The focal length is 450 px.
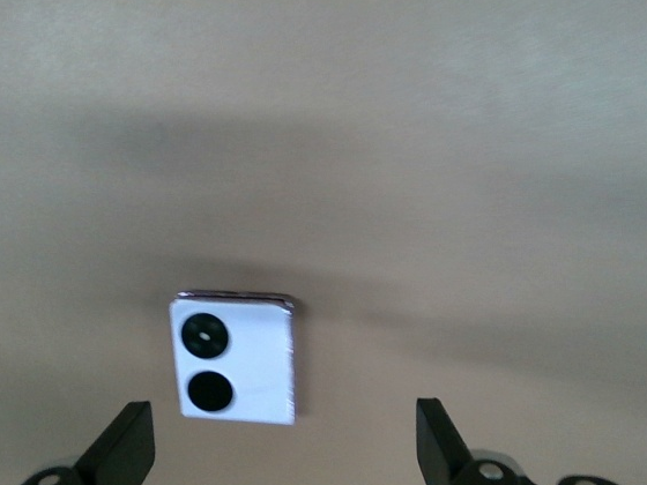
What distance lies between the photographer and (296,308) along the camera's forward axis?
27.3 centimetres

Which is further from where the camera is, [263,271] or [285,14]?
[263,271]

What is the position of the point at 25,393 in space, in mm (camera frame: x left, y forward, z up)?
(215, 315, -109)

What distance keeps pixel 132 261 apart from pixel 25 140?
0.311ft

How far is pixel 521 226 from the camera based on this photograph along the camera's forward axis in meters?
0.244

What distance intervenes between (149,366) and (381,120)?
21.7cm

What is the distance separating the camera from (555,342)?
0.260m

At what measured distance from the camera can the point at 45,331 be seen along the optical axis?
299 millimetres

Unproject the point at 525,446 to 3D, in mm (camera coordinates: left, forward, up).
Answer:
(-127, 282, -129)

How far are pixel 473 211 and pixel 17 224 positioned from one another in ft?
0.912

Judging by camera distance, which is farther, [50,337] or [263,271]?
[50,337]

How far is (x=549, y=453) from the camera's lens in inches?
11.06

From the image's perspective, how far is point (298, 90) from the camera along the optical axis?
0.238 m

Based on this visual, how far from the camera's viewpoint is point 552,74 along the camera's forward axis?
0.730 ft

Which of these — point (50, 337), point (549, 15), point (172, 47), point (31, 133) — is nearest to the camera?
point (549, 15)

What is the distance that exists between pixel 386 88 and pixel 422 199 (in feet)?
0.203

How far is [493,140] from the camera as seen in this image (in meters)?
0.234

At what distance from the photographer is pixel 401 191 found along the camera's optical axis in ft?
0.808

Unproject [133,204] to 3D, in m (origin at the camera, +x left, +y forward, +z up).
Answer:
(0.114, 0.266, 0.023)

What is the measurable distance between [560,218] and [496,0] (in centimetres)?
11.6

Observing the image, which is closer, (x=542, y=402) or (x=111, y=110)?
(x=111, y=110)

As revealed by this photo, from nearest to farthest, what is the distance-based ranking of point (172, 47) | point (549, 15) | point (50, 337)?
point (549, 15)
point (172, 47)
point (50, 337)

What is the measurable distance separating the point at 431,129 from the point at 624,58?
9.5cm
